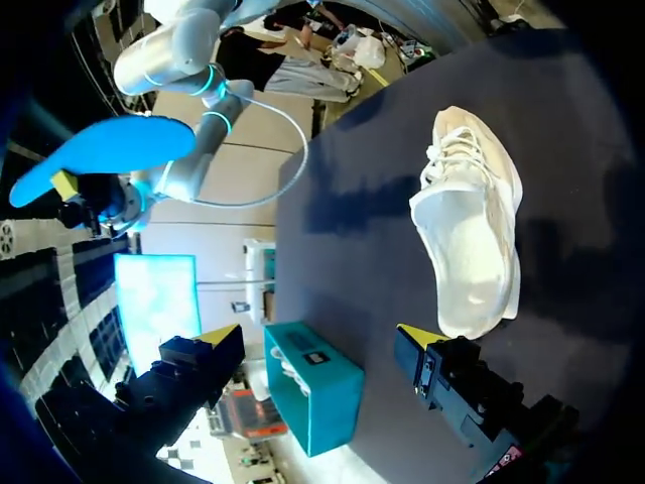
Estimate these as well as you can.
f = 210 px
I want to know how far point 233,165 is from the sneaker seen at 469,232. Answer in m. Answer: 2.11
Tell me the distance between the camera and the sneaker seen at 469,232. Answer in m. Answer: 0.21
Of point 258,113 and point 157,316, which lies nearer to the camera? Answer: point 157,316
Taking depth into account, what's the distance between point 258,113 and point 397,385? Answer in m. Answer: 2.40
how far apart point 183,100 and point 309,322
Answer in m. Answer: 2.29
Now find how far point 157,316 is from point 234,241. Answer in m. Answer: 1.13
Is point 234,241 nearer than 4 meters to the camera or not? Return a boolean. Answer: True
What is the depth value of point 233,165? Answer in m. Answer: 1.87
